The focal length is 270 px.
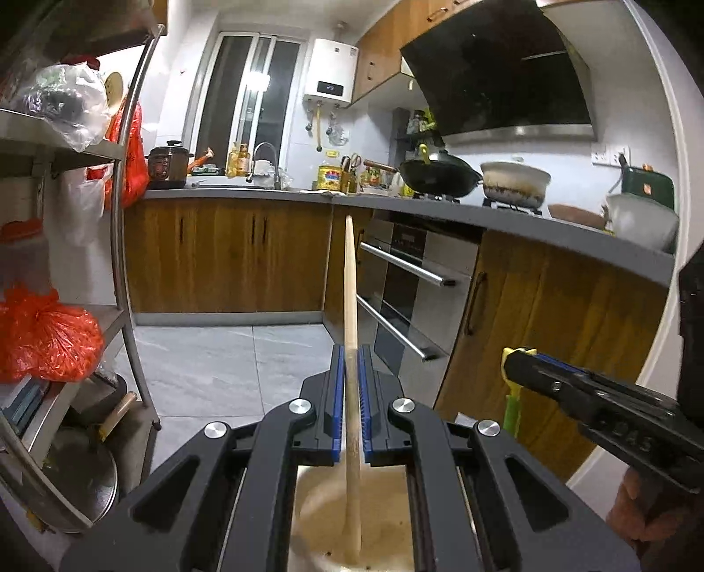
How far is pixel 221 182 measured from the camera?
165.6 cm

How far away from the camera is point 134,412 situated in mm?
592

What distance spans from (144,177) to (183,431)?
1.12m

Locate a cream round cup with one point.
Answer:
(317,519)

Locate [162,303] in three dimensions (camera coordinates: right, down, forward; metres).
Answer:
(-1.059, 0.086, 1.275)

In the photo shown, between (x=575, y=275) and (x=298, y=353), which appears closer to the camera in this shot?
(x=575, y=275)

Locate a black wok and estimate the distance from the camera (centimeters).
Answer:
[440, 174], 94.3 centimeters

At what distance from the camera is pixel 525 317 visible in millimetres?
437

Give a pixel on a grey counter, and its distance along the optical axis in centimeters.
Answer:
(550, 229), 35.5 centimeters

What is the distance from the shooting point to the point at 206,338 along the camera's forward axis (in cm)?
131.5

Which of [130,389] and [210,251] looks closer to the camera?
[130,389]

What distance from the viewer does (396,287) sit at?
882 millimetres

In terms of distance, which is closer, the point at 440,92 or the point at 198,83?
the point at 440,92

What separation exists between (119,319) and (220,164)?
1621mm

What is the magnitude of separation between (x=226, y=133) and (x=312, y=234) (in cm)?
114.9

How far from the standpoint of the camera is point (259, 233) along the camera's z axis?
137.2cm

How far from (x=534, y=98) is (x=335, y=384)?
3.872 feet

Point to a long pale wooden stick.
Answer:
(350, 286)

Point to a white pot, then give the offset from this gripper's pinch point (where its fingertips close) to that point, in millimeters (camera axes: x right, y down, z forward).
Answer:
(515,183), offset (483, -341, 505)

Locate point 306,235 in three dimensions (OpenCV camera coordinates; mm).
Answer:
(-238, -294, 1471)

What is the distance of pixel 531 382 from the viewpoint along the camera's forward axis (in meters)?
0.12

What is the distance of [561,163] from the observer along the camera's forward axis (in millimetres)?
728
